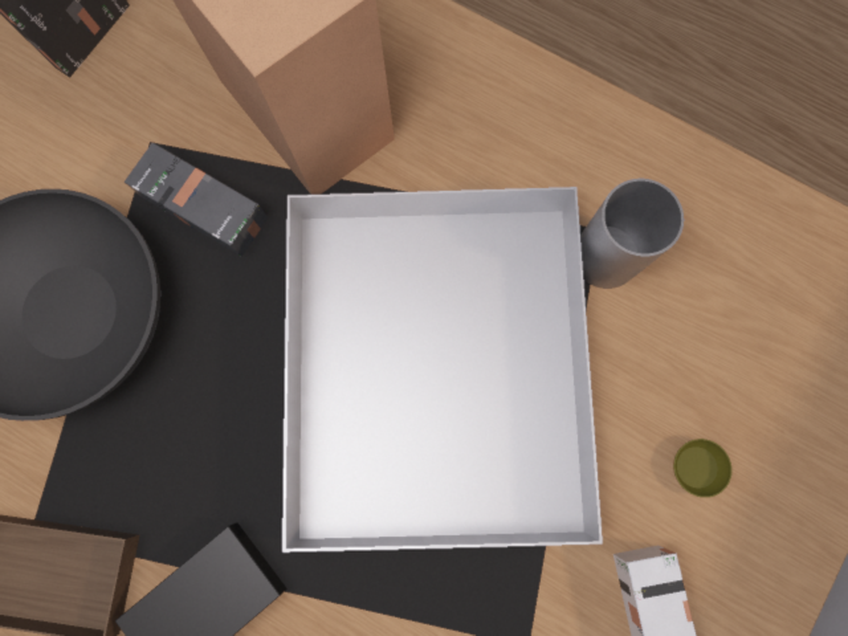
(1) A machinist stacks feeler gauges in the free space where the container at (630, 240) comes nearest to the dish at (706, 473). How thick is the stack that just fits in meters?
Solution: 0.161 m
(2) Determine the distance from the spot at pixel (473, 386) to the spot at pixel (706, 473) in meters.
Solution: 0.235 m
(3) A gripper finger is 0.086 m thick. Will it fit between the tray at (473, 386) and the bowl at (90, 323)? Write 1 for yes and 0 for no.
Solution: 1
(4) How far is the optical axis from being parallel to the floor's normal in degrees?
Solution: 11 deg
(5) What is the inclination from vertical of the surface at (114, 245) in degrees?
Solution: 60 deg
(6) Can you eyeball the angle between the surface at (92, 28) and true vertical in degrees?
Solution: 0 deg
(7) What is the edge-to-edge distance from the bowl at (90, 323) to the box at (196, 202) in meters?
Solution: 0.028 m
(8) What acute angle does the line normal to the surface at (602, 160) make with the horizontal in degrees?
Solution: 90 deg
